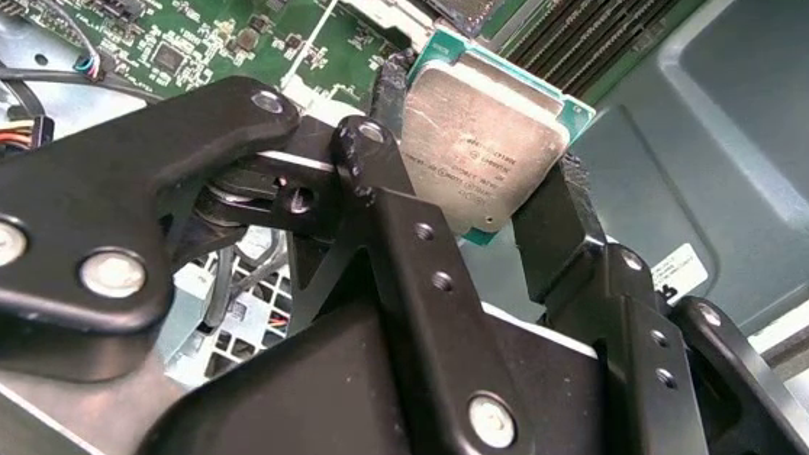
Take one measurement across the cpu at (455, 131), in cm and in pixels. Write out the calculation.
Actual span ≈ 4.0 cm
Endpoints: (403, 102), (540, 180)
Span in pixels = sqrt((540 - 403)^2 + (180 - 102)^2) = 158 px
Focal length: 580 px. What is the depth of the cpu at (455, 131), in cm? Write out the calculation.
Distance from the camera = focal length * actual span / span in pixels = 580 * 4.0 / 158 = 14.7 cm
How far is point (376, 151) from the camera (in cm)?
11.1
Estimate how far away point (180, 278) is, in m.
0.22
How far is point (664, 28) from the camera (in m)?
0.24
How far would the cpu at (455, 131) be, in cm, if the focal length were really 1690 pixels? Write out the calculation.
Distance from the camera = focal length * actual span / span in pixels = 1690 * 4.0 / 158 = 42.8 cm
